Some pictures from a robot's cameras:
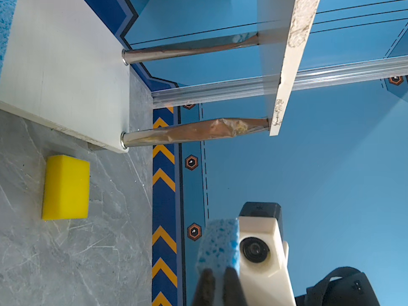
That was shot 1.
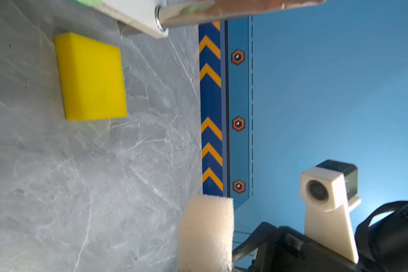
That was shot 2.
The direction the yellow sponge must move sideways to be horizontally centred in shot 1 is right.
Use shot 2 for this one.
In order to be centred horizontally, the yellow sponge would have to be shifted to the right.
